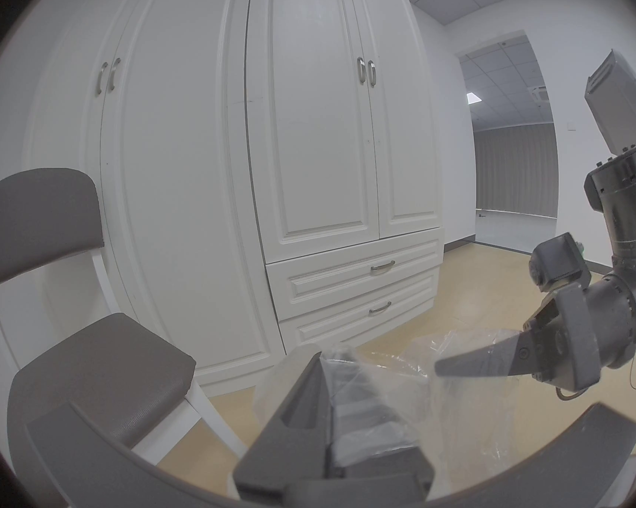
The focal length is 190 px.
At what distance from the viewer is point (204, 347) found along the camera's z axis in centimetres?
50.3

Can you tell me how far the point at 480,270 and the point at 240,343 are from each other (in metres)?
1.69

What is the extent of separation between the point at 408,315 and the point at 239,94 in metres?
1.06

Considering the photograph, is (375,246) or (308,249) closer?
(308,249)

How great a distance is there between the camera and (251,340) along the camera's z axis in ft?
1.83

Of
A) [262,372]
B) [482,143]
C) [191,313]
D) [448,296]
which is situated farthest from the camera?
[482,143]

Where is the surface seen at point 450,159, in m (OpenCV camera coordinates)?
(1.277, -0.930, 1.509)

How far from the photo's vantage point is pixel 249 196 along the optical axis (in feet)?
1.54

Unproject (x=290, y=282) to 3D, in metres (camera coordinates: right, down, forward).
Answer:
(-0.081, 0.082, 0.556)

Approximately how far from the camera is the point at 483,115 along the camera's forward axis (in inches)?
131.54

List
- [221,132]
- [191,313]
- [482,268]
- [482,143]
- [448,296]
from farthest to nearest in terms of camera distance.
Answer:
1. [482,143]
2. [482,268]
3. [448,296]
4. [191,313]
5. [221,132]

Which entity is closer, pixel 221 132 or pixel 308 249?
pixel 221 132

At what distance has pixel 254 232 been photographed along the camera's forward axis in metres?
0.50

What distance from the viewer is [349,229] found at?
606 millimetres

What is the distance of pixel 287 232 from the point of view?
1.748 ft

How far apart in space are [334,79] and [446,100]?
5.975 feet

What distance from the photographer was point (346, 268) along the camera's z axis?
24.43 inches

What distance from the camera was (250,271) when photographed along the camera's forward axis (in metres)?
0.51

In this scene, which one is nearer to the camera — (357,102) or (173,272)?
(173,272)

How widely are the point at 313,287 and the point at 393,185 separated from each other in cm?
45.4

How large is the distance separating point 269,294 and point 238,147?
1.327 feet

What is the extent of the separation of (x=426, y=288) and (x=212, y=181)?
0.96 metres

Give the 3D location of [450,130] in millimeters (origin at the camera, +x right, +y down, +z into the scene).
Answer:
(1291, -1234, 1444)
